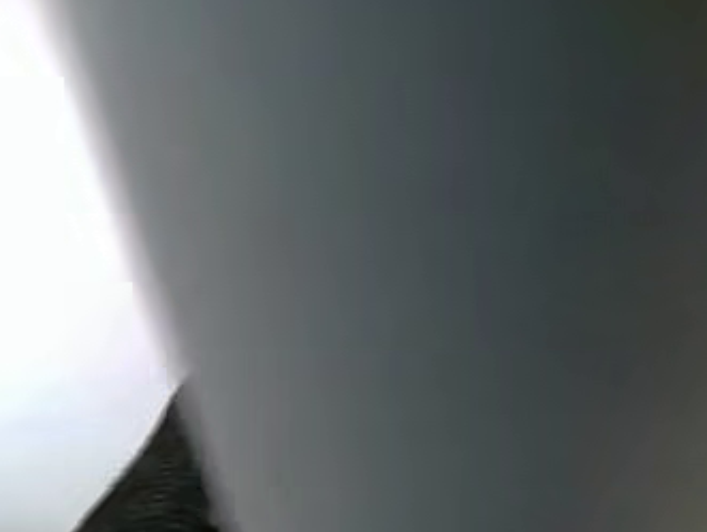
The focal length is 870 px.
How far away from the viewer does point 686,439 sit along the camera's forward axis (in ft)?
0.17

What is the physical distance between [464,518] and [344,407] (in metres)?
0.01

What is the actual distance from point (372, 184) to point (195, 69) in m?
0.01

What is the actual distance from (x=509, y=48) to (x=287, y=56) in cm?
1.2

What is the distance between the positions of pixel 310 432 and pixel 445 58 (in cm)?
2.7

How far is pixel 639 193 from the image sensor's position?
0.04 meters

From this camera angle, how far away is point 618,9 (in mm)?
38

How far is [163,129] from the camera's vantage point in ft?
0.18

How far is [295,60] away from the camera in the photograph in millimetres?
46

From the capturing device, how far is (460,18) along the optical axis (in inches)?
1.62

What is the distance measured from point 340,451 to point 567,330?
1.8 centimetres

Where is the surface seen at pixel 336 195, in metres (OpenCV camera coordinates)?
(-0.001, -0.004, 0.048)

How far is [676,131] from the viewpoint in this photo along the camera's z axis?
0.04 metres

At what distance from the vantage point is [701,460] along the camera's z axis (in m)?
0.05

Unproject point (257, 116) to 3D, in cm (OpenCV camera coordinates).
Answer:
(-0.5, -0.8, 4.9)

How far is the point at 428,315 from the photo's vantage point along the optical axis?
0.05 metres

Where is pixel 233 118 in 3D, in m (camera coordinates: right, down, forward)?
(-0.007, -0.008, 0.050)
